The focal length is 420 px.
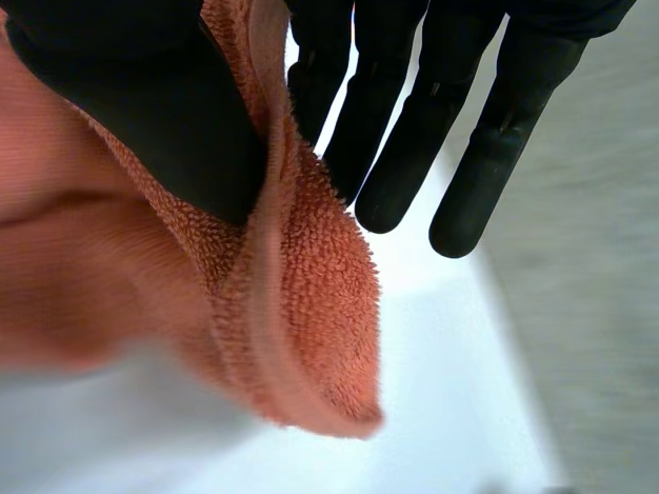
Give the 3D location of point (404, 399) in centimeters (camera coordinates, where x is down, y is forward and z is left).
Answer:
(13.5, 36.7, -6.6)

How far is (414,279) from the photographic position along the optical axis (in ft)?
1.486

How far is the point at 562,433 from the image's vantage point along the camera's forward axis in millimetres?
599

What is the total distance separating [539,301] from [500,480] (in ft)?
0.890

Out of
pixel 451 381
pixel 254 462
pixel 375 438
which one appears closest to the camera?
pixel 254 462

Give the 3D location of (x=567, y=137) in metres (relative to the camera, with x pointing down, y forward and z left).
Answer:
(-0.154, 0.581, -0.336)

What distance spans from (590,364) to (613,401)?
0.053 meters

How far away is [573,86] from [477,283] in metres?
0.305

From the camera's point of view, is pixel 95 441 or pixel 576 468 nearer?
pixel 95 441

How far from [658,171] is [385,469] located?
0.498 m

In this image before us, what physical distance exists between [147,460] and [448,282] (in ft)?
1.312

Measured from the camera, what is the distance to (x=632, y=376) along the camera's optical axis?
544 millimetres

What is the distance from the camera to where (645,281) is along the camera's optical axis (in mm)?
531

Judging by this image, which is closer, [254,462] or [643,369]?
[254,462]

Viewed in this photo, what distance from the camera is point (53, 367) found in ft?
0.615

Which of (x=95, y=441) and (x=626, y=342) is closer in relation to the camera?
(x=95, y=441)

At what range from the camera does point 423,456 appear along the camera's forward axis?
360mm

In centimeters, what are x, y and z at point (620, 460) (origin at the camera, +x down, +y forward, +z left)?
(28.7, 55.6, -39.1)

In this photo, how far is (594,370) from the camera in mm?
572

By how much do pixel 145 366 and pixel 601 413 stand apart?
0.609 m

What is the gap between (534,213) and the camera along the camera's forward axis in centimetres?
61.3

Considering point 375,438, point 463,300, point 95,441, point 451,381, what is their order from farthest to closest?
point 463,300 > point 451,381 > point 375,438 > point 95,441

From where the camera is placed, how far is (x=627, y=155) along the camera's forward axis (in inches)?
21.17
